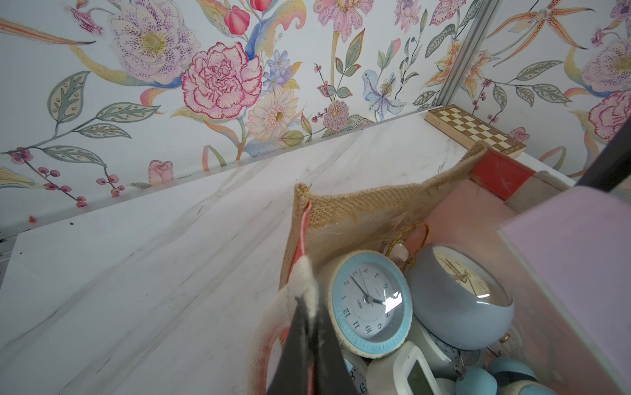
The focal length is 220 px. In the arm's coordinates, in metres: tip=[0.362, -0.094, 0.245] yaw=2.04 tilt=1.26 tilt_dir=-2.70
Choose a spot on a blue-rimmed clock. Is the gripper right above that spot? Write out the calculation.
Blue-rimmed clock: pixel (369, 301)
Going straight down, the gripper lands at: (312, 317)
Error right in the picture: about 0.056 m
Error up in the picture: about 0.042 m
Picture right, in the arm's axes = (cos(yaw), sin(yaw)) = (cos(2.04), sin(2.04)) = (-0.452, 0.892)
Picture up, in the arm's axes = (-sin(yaw), cos(yaw)) = (-0.892, -0.452)
Move = error right * picture right + error up * picture up = 0.056 * (-0.452, 0.892) + 0.042 * (-0.892, -0.452) = (-0.063, 0.031) m
Target = tip + move = (0.362, -0.094) + (-0.063, 0.031) = (0.299, -0.063) m
Length of the move = sqrt((-0.063)^2 + 0.031^2) = 0.070 m
Lined up (within 0.02 m)? 0.070 >= 0.02, so no
